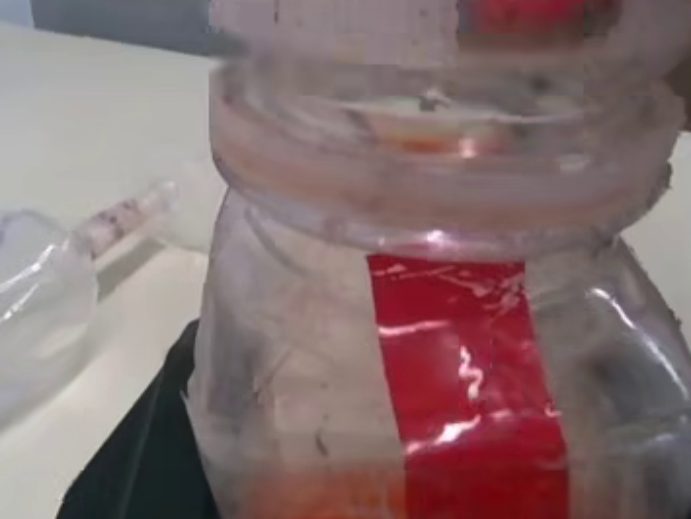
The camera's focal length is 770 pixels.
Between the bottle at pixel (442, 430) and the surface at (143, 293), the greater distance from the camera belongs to the surface at (143, 293).
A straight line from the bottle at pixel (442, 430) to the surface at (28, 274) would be 255 mm long.
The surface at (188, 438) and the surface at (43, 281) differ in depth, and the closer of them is the surface at (188, 438).
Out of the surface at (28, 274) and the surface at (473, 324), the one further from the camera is the surface at (28, 274).
